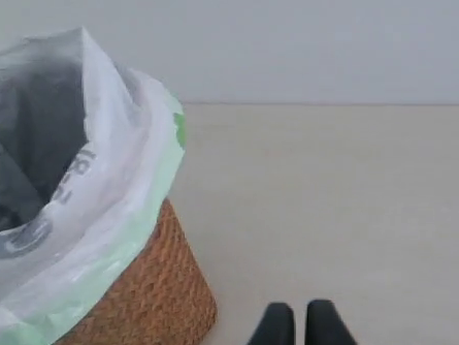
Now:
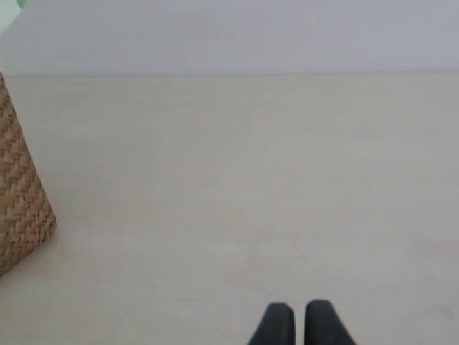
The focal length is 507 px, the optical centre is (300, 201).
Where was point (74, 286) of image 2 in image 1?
out of view
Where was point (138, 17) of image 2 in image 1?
[263, 56]
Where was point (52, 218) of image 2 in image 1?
[214, 307]
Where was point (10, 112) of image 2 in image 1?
[178, 233]
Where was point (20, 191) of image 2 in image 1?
[190, 300]
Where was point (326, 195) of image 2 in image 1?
out of view
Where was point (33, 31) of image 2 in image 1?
[164, 69]
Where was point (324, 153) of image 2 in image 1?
out of view
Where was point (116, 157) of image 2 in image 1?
[257, 222]
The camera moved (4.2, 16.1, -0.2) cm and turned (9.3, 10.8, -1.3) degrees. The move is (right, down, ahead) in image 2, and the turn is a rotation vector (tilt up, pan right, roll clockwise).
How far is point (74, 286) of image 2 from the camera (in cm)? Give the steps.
In image 1: out of view, so can't triangulate
Depth ≈ 39.4 cm
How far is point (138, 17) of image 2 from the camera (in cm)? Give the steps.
In image 1: (263, 56)
Lens distortion: small
Corrected for the turn = (263, 56) rotated by (-9.3, -10.8, 1.3) degrees = (170, 137)
Disparity in y = 137 − 17 = 120 px
Pixels from centre = 137 − 201 = -64 px
Depth = (focal length × move down − pixels from centre × move ahead) / disparity = (507 × 16.1 − (-64) × (-0.2)) / 120 = (8162.7 − 12.8) / 120 = 8149.9 / 120 = 67.9 cm
